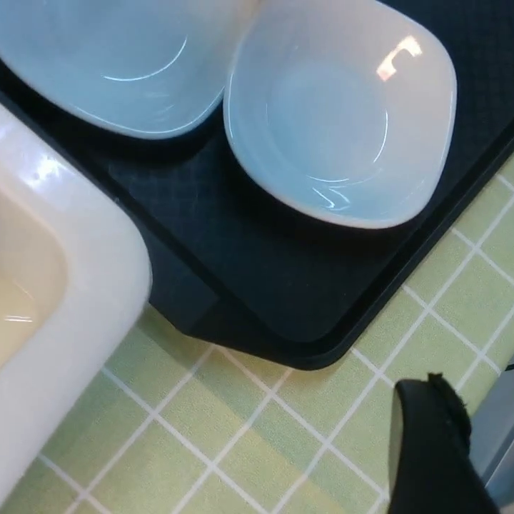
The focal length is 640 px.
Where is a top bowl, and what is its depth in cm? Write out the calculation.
Location: (340, 93)
Opposite edges: (230, 76), (449, 139)
Size in pixels = √((449 − 230)² + (139 − 76)²) = 228 px
Physical size ≈ 12.2 cm
Distance = focal length × physical size / size in pixels = 640 × 12.2 / 228 = 34.2 cm
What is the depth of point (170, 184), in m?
0.34
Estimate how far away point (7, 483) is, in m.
0.18
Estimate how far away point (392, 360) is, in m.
0.35
